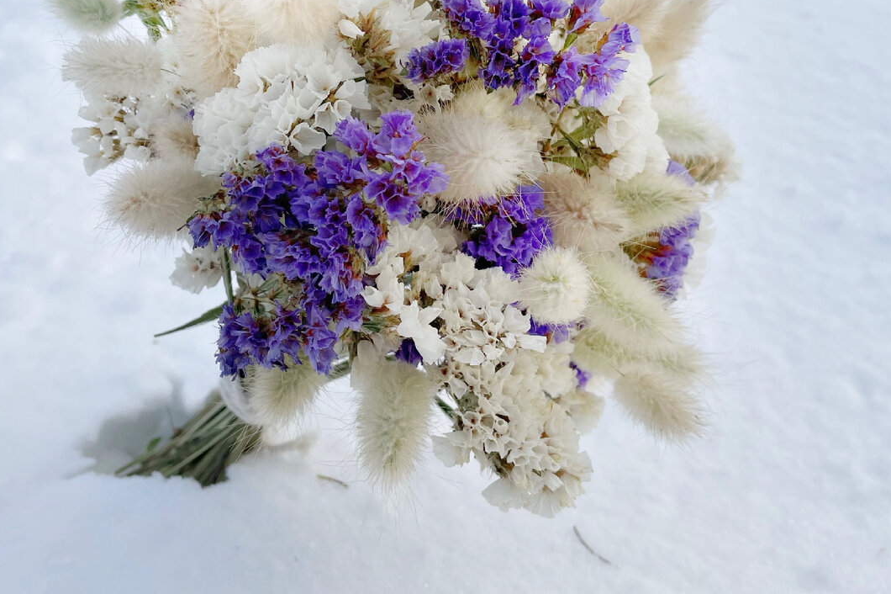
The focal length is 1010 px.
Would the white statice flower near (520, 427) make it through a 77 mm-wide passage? Yes.
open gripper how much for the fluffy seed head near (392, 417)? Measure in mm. 21
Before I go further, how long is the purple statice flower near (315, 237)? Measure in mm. 88
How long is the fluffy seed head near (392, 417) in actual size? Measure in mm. 38
